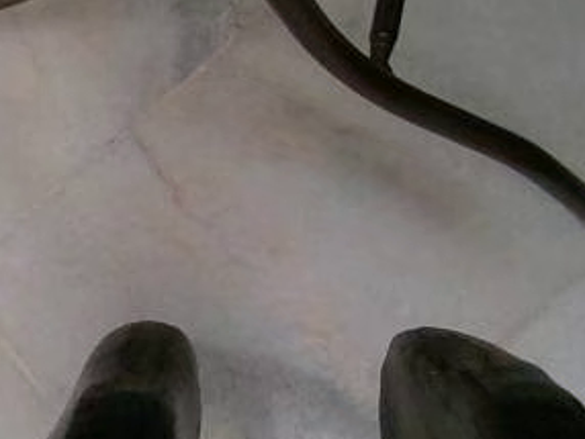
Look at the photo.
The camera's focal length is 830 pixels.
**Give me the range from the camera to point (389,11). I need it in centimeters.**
Maybe 60.0 cm.

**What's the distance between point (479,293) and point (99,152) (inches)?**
It comes to 12.9 in.

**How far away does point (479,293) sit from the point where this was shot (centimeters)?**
67.3 cm.

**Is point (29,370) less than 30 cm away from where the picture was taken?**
no

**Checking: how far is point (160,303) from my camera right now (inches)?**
Looks like 26.0 in.

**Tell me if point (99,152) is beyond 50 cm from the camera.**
yes

